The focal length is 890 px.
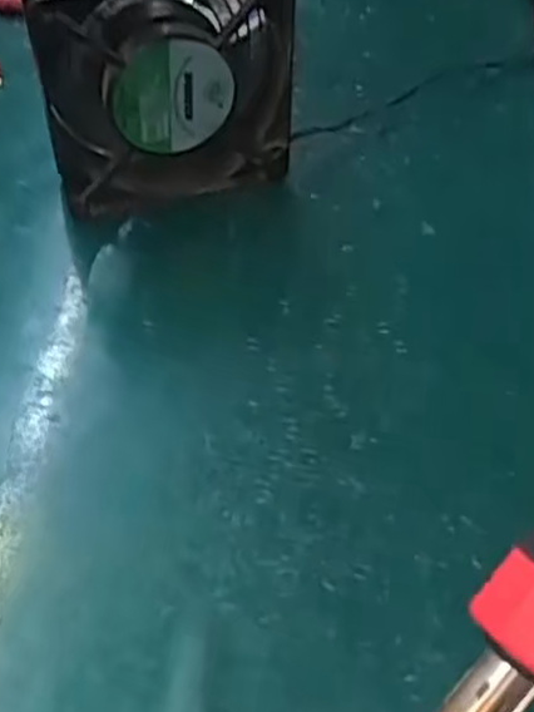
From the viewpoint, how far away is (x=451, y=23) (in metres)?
0.571

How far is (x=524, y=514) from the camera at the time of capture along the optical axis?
35.3 cm

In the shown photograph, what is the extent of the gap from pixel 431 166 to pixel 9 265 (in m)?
0.229

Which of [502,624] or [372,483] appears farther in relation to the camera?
[372,483]

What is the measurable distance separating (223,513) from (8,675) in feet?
0.331

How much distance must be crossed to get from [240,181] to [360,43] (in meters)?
0.161

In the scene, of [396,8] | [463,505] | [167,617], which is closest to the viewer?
[167,617]

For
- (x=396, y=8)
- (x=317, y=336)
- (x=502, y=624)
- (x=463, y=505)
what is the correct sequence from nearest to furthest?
(x=502, y=624)
(x=463, y=505)
(x=317, y=336)
(x=396, y=8)

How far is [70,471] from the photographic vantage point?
0.364m

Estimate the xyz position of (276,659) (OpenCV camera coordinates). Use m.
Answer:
(0.003, 0.108, 0.313)

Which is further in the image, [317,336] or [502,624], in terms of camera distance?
[317,336]

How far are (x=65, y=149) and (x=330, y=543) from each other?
24.1 centimetres

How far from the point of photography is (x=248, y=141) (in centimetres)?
46.3

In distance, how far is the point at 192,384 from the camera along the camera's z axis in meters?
0.396

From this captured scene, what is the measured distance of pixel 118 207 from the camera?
0.468m

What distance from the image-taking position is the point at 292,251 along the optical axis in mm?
449

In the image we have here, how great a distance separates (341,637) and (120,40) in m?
0.273

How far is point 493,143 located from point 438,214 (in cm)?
7.5

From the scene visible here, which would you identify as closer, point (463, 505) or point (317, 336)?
point (463, 505)

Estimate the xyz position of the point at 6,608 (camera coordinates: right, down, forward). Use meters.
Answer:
(-0.097, 0.094, 0.324)

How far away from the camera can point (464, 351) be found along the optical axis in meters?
0.411

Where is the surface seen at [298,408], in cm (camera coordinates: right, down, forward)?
(1.4, 2.3, 38.8)

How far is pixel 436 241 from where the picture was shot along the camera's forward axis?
17.97 inches
